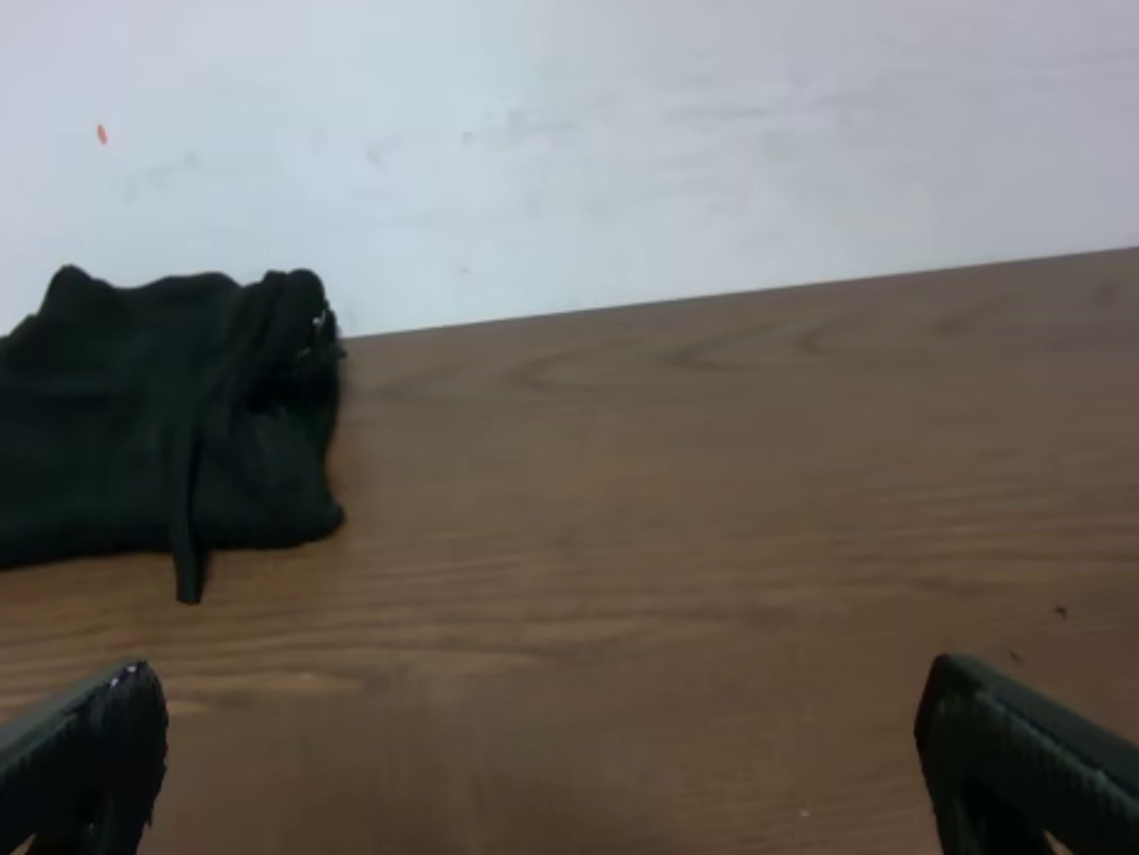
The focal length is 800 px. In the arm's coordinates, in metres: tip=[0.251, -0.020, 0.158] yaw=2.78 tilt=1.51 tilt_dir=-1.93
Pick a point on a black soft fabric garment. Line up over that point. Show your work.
Black soft fabric garment: at (120, 431)
Going straight down, the gripper lands: below the picture
Offset right in the picture ≈ -0.219 m
Offset up in the picture ≈ 0.287 m
Picture right, in the arm's axes = (cos(yaw), sin(yaw)) = (cos(2.78), sin(2.78)) = (-0.935, 0.354)
Picture up, in the arm's axes = (-sin(yaw), cos(yaw)) = (-0.354, -0.935)
Move = offset right · picture right + offset up · picture up = -0.219 · (-0.935, 0.354) + 0.287 · (-0.354, -0.935) = (0.103, -0.346) m
Target = tip + move = (0.251, -0.020) + (0.103, -0.346) = (0.354, -0.366) m
Length of the move = √(0.103² + (-0.346)²) = 0.361 m
Already lined up (within 0.02 m)? 0.361 ≥ 0.02, so no
